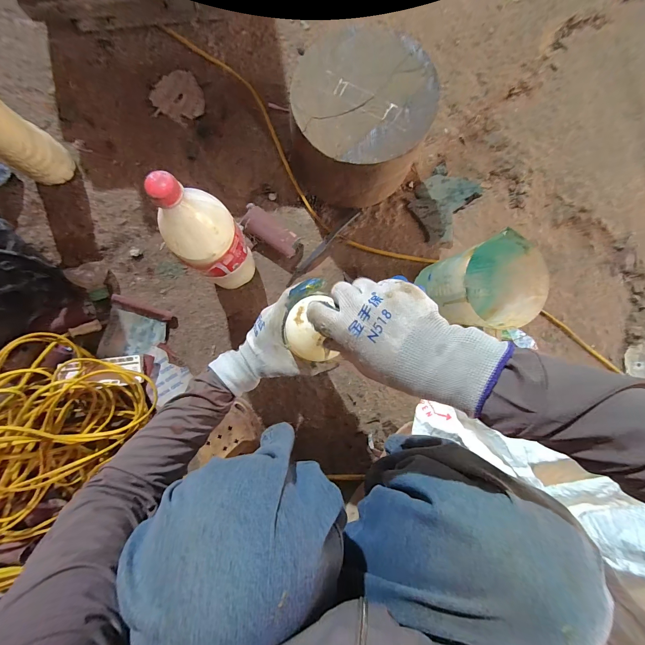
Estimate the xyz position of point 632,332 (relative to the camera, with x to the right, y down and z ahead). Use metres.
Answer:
(0.712, 0.024, 0.695)

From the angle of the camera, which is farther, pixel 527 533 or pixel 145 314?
pixel 145 314

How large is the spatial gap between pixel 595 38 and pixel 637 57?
0.10m

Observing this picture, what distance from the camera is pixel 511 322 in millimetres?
461

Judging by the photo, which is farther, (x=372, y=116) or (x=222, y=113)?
(x=222, y=113)

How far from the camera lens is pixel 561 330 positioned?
2.171ft

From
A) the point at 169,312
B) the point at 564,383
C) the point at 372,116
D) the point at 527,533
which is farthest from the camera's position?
the point at 169,312

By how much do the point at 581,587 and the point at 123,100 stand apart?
0.88 metres

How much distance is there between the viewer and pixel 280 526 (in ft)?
0.61

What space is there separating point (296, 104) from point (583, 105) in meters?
0.68

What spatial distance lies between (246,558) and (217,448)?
37.8 cm

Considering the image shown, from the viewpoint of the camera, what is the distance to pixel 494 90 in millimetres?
666

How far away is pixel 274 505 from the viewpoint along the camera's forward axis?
0.20 metres

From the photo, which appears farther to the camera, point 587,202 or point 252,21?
point 587,202

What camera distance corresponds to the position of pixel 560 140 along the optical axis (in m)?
0.67

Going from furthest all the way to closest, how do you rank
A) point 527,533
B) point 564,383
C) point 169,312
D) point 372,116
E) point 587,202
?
1. point 587,202
2. point 169,312
3. point 372,116
4. point 527,533
5. point 564,383

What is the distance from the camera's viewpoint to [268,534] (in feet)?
0.59

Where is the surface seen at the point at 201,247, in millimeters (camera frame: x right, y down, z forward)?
(-148, -92, 370)

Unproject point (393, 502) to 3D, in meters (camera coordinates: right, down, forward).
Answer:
(0.075, 0.189, 0.317)

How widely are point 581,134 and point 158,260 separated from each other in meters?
0.94

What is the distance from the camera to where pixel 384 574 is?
297mm

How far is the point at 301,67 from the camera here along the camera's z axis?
489 millimetres

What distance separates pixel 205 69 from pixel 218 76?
2.7 cm
